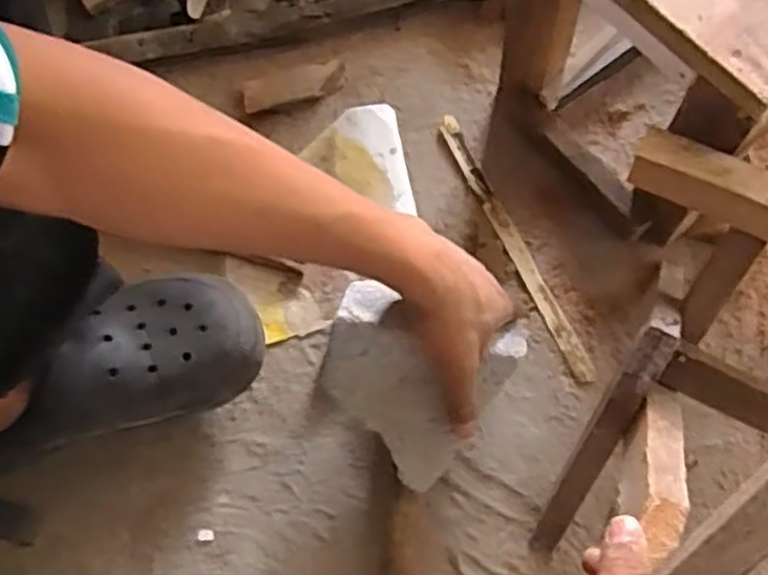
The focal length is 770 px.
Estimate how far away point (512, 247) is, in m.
0.676
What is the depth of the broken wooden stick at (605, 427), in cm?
54.6
